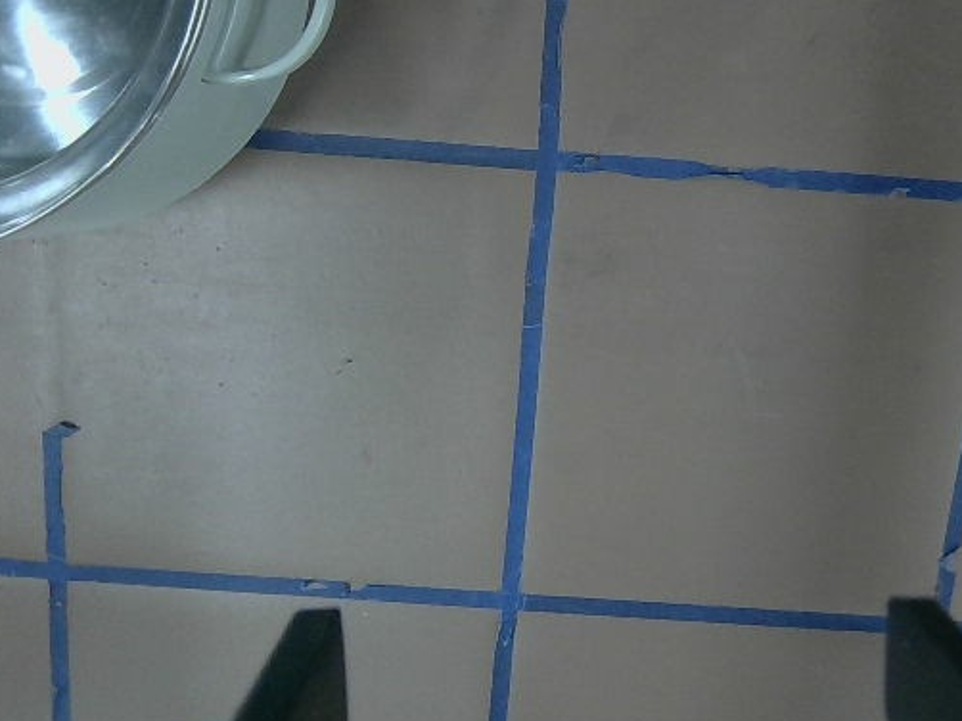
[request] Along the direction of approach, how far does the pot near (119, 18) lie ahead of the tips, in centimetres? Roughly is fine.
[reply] Looks like 24 cm.
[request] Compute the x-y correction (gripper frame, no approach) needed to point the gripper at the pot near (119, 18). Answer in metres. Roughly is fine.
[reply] In the gripper's frame, pointing the fingers straight at the pot near (119, 18) calls for a shift of 0.19 m left and 0.15 m up.
